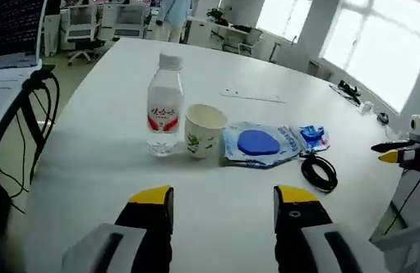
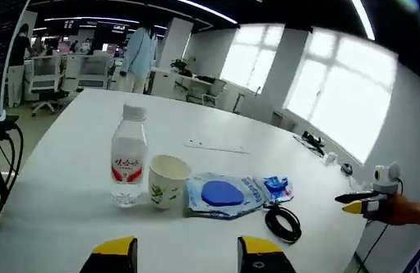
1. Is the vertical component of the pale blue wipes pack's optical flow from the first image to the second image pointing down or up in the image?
down
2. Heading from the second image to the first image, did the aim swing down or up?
down
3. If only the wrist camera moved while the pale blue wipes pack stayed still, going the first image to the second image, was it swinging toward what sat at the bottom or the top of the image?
the top
